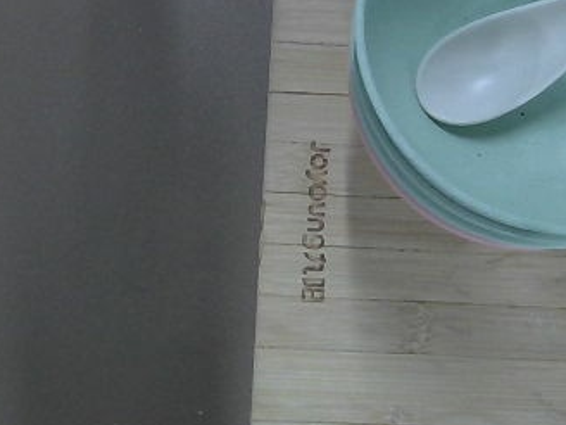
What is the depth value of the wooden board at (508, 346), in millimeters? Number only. 347
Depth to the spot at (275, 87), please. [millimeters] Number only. 356
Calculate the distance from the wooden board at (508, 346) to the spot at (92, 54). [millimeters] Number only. 229
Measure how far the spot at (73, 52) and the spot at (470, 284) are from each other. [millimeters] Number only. 209
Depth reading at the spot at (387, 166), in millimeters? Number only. 276
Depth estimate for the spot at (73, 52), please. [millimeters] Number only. 372
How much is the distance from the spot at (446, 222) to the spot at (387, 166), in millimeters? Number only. 28
